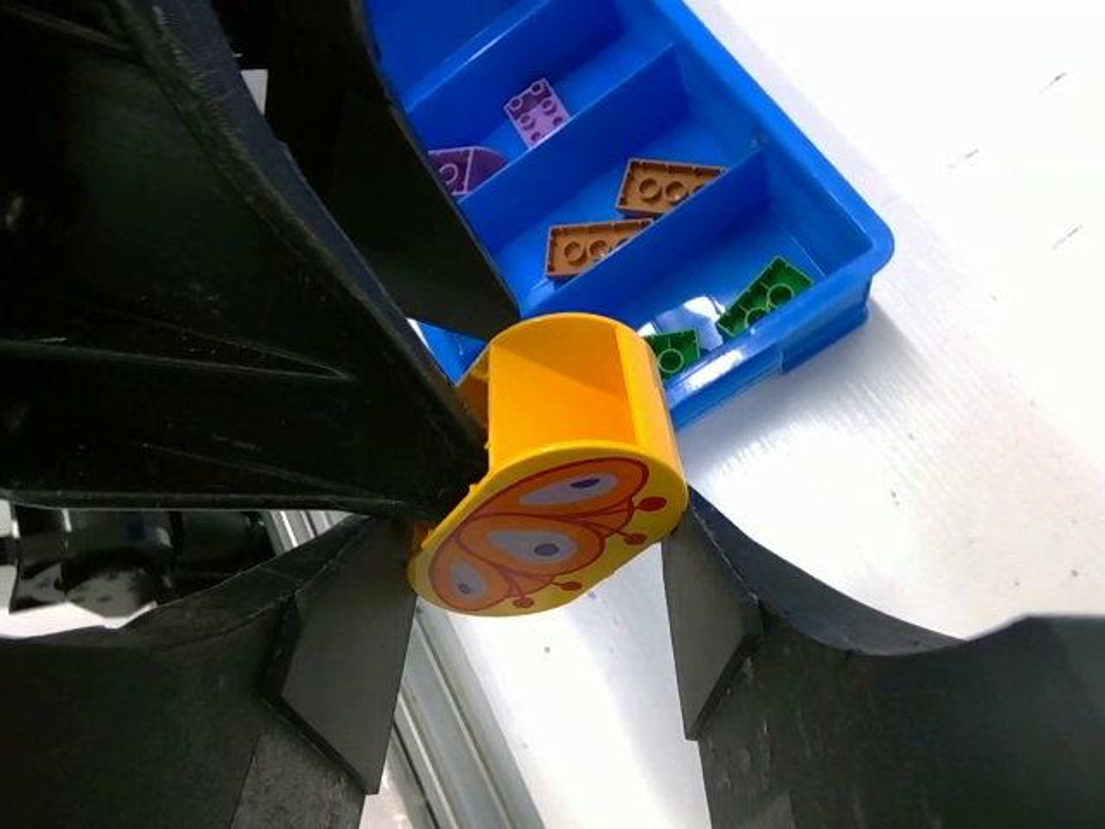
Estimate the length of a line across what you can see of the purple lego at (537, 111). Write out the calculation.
True span ≈ 3.3 cm
Edges: (515, 127), (559, 97)
Span in pixels = √((559 - 515)² + (127 - 97)²) = 53 px
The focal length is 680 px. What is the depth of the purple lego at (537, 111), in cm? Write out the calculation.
Depth = focal length × true span / span in pixels = 680 × 3.3 / 53 = 42.3 cm
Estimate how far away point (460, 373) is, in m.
0.327
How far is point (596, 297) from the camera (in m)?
0.365
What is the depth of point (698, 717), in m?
0.101
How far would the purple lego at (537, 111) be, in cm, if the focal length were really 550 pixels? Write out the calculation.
Depth = focal length × true span / span in pixels = 550 × 3.3 / 53 = 34.2 cm
